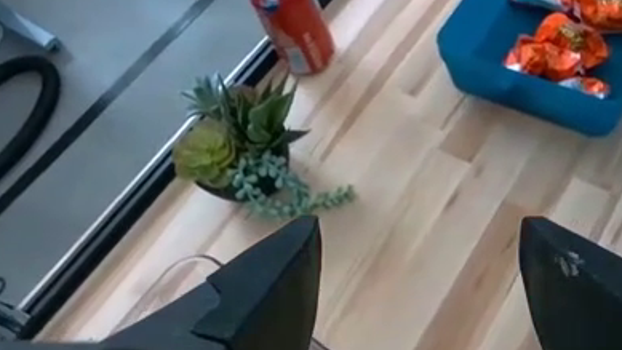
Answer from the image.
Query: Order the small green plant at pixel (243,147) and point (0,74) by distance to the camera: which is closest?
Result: the small green plant at pixel (243,147)
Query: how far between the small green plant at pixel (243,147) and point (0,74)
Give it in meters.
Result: 2.13 m
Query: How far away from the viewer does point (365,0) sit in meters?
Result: 0.65 m
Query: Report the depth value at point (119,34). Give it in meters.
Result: 2.22 m
